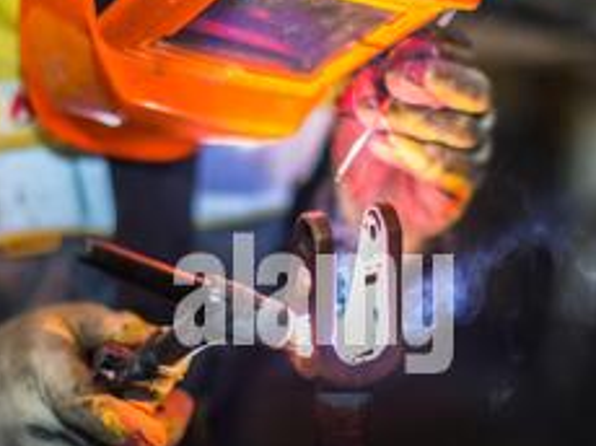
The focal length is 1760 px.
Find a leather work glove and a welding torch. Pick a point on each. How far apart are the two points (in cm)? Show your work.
Leather work glove: pixel (68, 403), depth ≈ 95.2 cm
Welding torch: pixel (167, 338), depth ≈ 89.9 cm
Gap across the image ≈ 6.8 cm
Depth gap = 95.2 − 89.9 = 5.3 cm
Total distance = √(gap across the image² + depth gap²) = √(6.8² + 5.3²) = 8.6 cm
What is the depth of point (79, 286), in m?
1.17
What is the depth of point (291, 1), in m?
0.93
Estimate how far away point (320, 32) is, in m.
0.97
